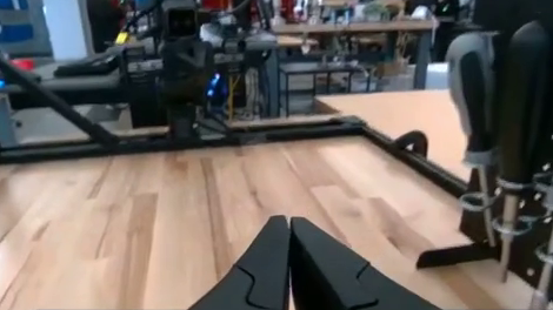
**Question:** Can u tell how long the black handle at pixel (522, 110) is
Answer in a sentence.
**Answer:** Measured along its longest side, the black handle at pixel (522, 110) is about 108 millimetres.

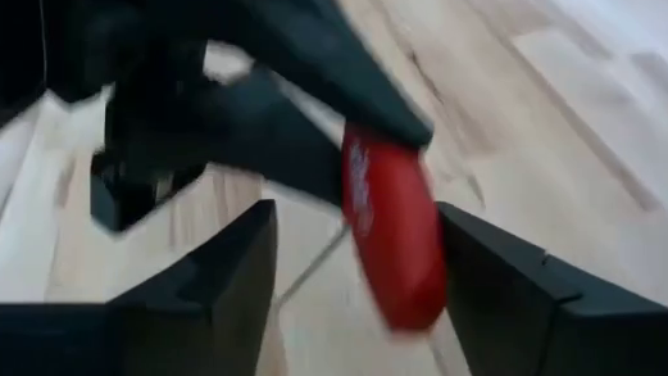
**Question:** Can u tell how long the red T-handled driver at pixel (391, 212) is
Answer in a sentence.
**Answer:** Measured along its longest side, the red T-handled driver at pixel (391, 212) is about 46 millimetres.

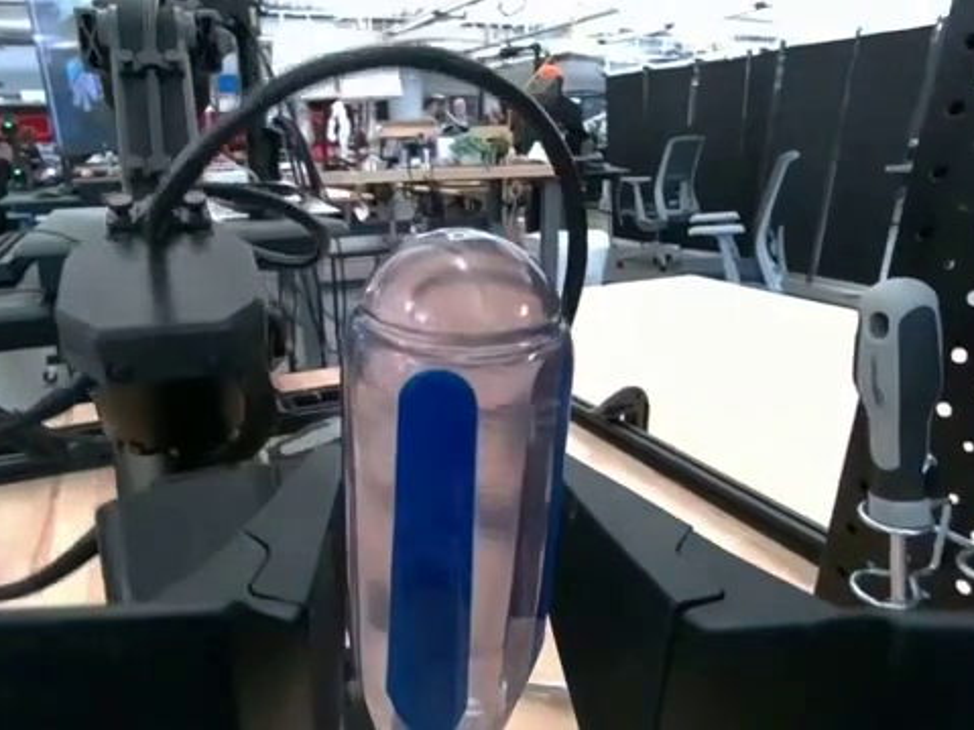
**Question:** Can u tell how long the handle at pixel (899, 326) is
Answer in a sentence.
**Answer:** Measured along its longest side, the handle at pixel (899, 326) is about 94 millimetres.

